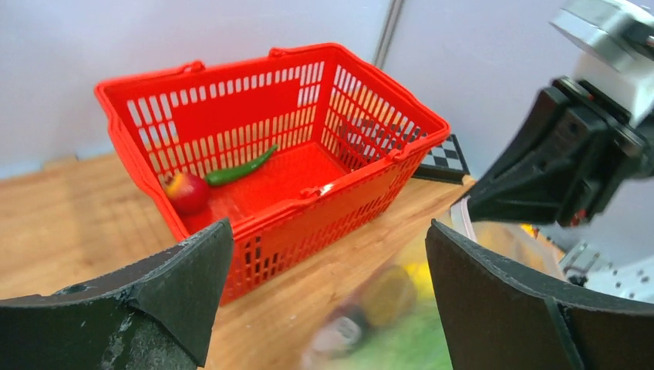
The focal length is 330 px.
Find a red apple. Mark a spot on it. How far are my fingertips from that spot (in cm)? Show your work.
Where the fingertips would meet: at (329, 227), depth ≈ 14.9 cm
Red apple: at (187, 188), depth ≈ 57.1 cm
Ahead = object depth − fingertip depth = 57.1 − 14.9 = 42.2 cm
Right of the fingertips ≈ -25.0 cm
Down from the fingertips ≈ -1.7 cm
Straight-line distance = √(ahead² + right² + down²) = √(42.2² + (-25.0)² + (-1.7)²) = 49.1 cm
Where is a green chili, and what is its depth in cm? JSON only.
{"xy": [219, 177], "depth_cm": 64.8}
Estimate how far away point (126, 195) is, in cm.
62.0
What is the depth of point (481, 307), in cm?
9.6
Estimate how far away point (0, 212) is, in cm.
55.2
